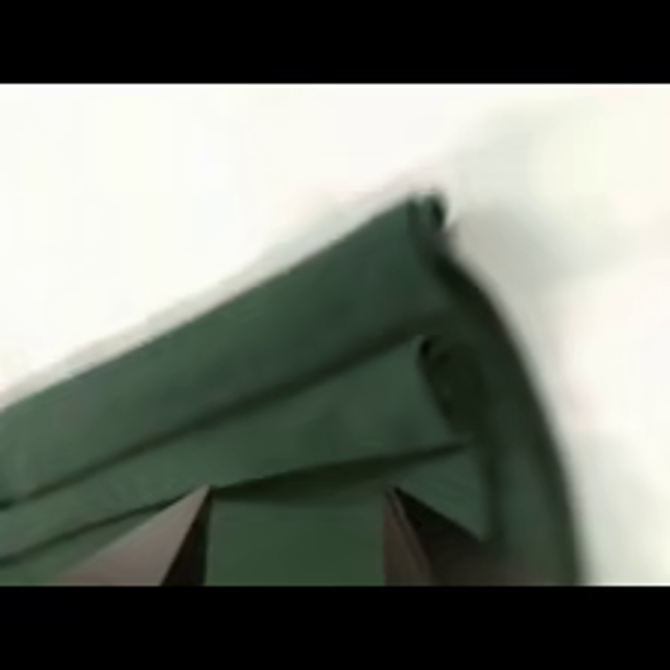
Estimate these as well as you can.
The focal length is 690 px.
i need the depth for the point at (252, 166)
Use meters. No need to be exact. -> 0.26 meters
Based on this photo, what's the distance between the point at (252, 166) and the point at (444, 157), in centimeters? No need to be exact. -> 8 centimeters
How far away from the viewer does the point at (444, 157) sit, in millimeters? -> 207 millimeters
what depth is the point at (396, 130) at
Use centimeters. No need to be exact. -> 22 centimeters
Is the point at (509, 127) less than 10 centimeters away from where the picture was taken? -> no
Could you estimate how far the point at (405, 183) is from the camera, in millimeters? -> 218 millimeters
